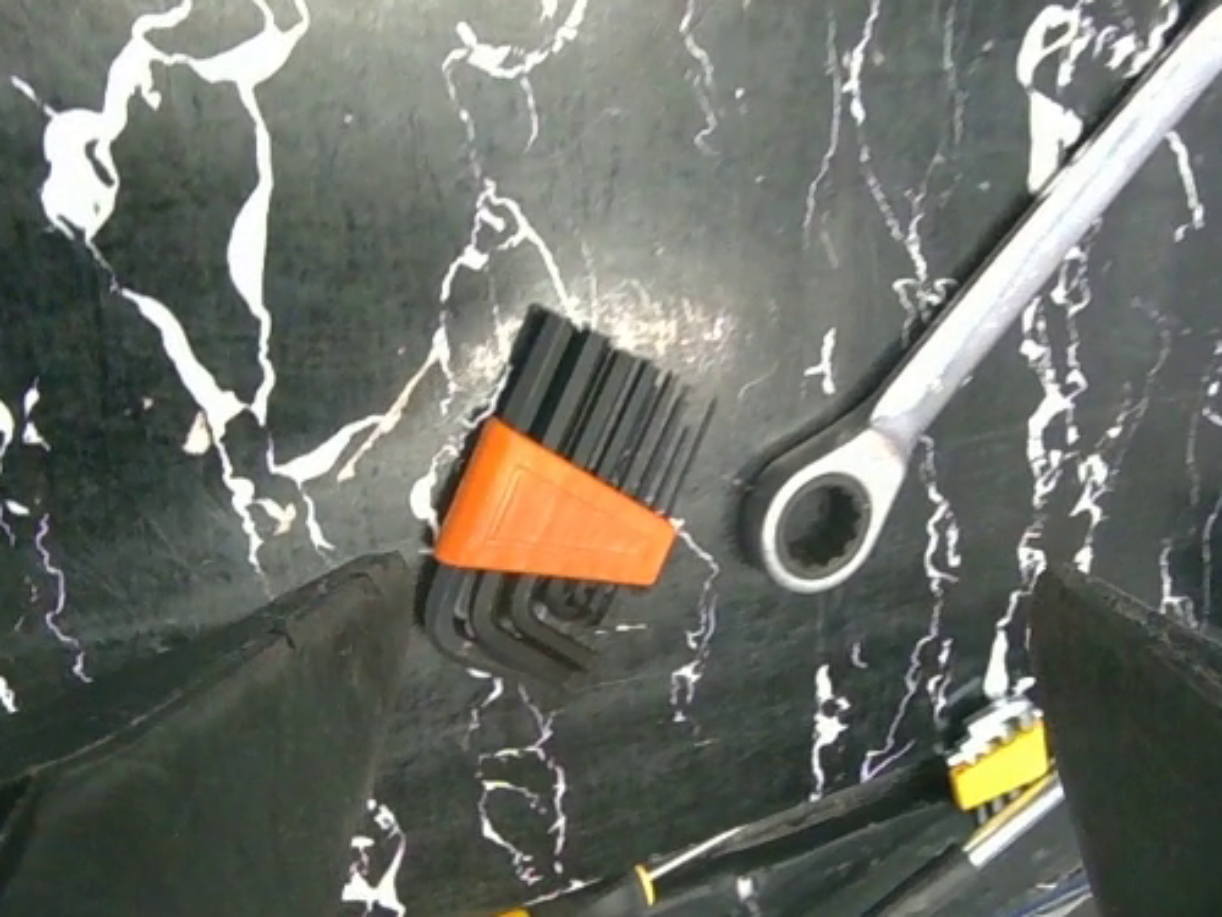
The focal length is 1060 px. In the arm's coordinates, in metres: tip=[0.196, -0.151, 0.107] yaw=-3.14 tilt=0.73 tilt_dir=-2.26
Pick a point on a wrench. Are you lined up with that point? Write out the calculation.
Wrench: at (824, 490)
Going straight down, the gripper lands at: (510, 422)
Offset right in the picture ≈ 0.084 m
Offset up in the picture ≈ -0.032 m
Picture right, in the arm's axes = (cos(yaw), sin(yaw)) = (cos(-3.14), sin(-3.14)) = (-1.000, -0.002)
Picture up, in the arm's axes = (-sin(yaw), cos(yaw)) = (0.002, -1.000)
Move = offset right × picture right + offset up × picture up = 0.084 × (-1.000, -0.002) + (-0.032) × (0.002, -1.000) = (-0.084, 0.032) m
Target = tip + move = (0.196, -0.151) + (-0.084, 0.032) = (0.112, -0.119) m
Distance to move = √((-0.084)² + 0.032²) = 0.090 m
Lined up (within 0.02 m)? 0.090 ≥ 0.02, so no
